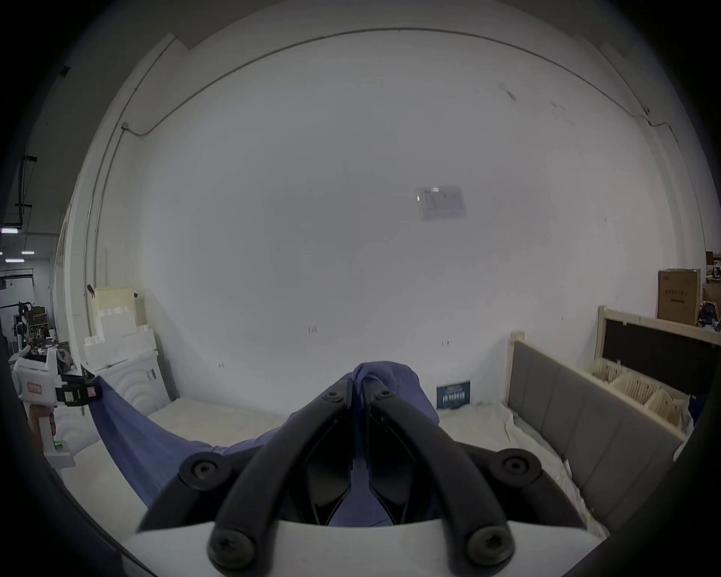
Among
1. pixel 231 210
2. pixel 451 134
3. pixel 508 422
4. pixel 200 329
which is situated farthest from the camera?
pixel 200 329

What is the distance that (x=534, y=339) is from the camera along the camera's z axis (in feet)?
2.833

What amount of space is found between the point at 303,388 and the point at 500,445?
0.927 metres

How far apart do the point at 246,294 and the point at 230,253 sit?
0.247m

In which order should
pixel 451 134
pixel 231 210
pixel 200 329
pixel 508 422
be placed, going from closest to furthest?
pixel 508 422 < pixel 451 134 < pixel 231 210 < pixel 200 329

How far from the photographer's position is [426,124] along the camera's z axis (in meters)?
0.868

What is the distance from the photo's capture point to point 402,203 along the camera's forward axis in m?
0.909

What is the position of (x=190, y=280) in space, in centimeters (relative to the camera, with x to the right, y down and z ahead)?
(-106.2, -5.6, 105.3)

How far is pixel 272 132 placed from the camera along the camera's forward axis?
0.946m

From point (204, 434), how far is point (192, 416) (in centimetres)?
22.7

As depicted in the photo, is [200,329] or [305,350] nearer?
[305,350]

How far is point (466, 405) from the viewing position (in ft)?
2.835

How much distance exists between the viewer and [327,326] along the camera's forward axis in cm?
96.9

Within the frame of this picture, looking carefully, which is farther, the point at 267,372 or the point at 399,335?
the point at 267,372

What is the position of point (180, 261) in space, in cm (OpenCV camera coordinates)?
(-118.4, -17.9, 106.0)

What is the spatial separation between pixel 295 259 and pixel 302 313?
0.257 metres

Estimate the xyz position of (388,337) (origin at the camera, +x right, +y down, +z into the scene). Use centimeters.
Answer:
(12.3, 22.1, 94.4)

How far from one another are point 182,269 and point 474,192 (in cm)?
174.0

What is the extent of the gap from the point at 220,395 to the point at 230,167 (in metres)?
1.418

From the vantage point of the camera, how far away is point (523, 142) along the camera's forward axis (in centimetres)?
80.7

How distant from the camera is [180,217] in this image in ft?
3.429

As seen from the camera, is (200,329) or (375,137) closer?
(375,137)

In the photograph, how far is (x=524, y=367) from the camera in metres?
0.680
